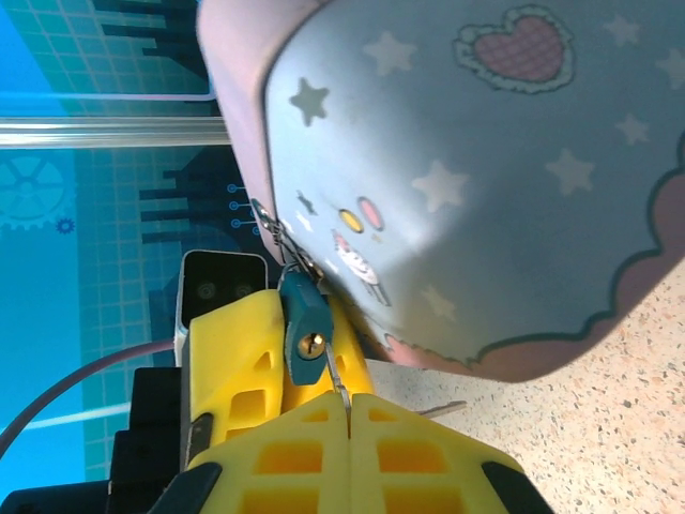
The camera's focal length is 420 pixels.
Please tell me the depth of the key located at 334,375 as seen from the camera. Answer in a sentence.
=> The image puts the key located at 334,375 at a depth of 11.5 centimetres.
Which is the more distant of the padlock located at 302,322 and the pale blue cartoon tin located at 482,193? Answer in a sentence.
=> Of the two, the padlock located at 302,322 and the pale blue cartoon tin located at 482,193, the farther is the padlock.
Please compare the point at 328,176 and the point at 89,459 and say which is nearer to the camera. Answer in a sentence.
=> In this photo, of the point at 328,176 and the point at 89,459, the one closer to the camera is the point at 328,176.
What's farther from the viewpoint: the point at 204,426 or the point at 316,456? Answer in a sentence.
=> Of the two, the point at 204,426 and the point at 316,456, the farther is the point at 204,426.
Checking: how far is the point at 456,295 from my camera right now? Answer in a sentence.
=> Relative to the camera, the point at 456,295 sits at a depth of 6.2 centimetres.
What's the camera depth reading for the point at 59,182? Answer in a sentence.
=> The depth of the point at 59,182 is 74.3 centimetres.
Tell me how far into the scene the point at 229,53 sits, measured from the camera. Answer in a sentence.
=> The distance between the lens and the point at 229,53 is 6.4 centimetres.
